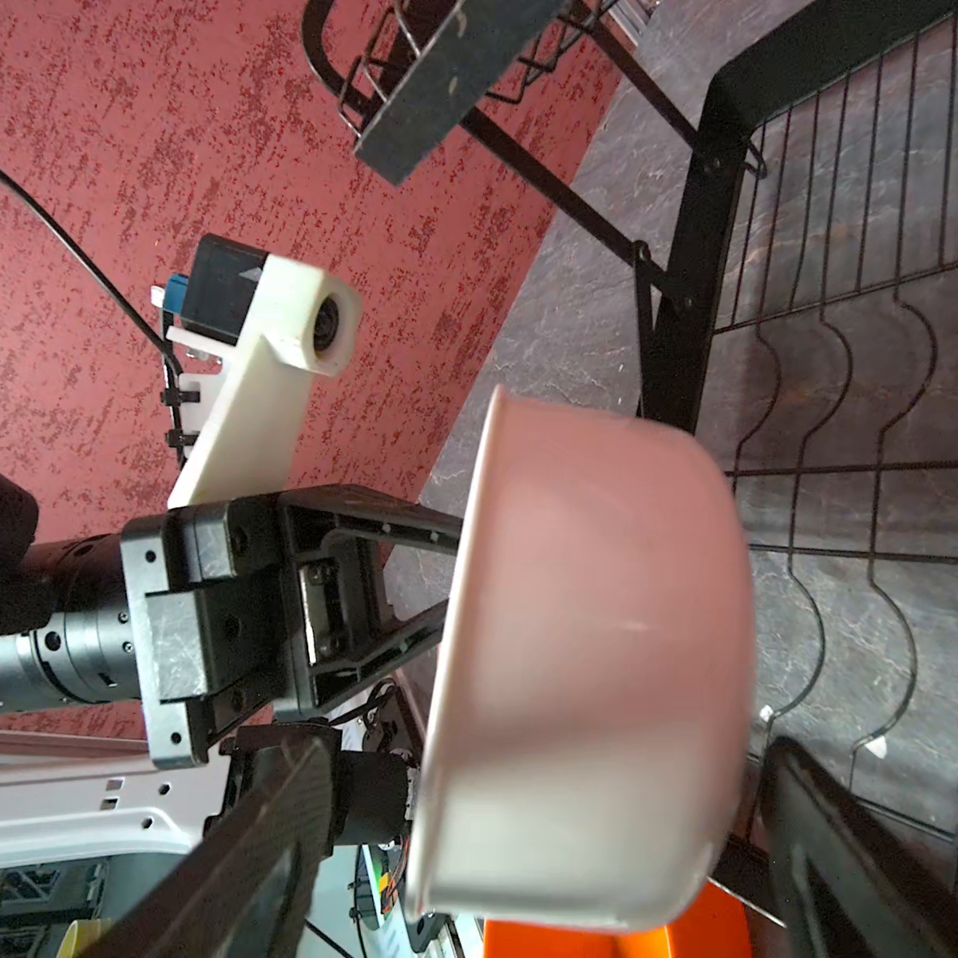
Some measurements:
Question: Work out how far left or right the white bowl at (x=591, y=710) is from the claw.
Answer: 0.9 centimetres to the right, approximately.

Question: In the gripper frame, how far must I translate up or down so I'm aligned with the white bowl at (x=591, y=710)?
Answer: A correction of 1.9 centimetres up.

